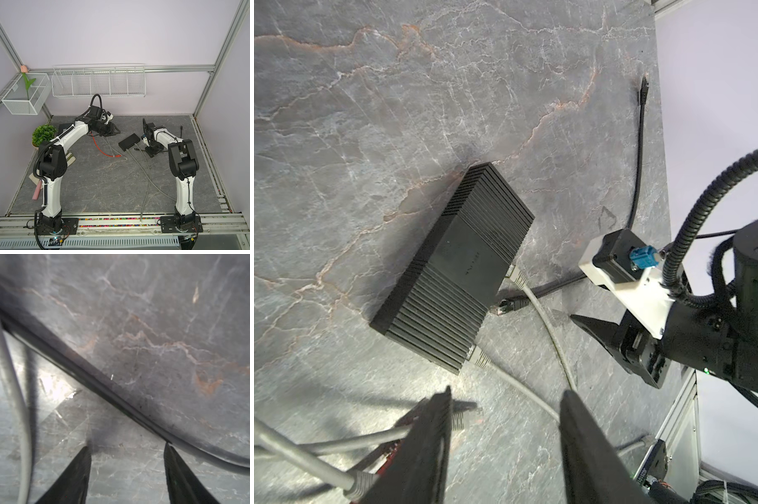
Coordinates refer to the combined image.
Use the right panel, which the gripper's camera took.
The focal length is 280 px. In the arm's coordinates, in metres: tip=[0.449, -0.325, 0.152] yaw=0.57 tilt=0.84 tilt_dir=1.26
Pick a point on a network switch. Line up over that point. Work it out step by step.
Network switch: at (463, 266)
Spot straight below the gripper: (375, 336)
Error right in the image ≈ 0.058 m
Error up in the image ≈ 0.042 m
Image right, in the arm's axes = (cos(yaw), sin(yaw)) = (cos(0.57), sin(0.57)) = (0.842, 0.540)
Image up, in the arm's axes = (-sin(yaw), cos(yaw)) = (-0.540, 0.842)
Move = error right · image right + error up · image up = 0.058 · (0.842, 0.540) + 0.042 · (-0.540, 0.842) = (0.026, 0.067) m
Goal = tip + move = (0.449, -0.325) + (0.026, 0.067) = (0.475, -0.258) m
Distance to move = √(0.026² + 0.067²) = 0.072 m
Lined up before the move (within 0.02 m)? 0.072 ≥ 0.02, so no
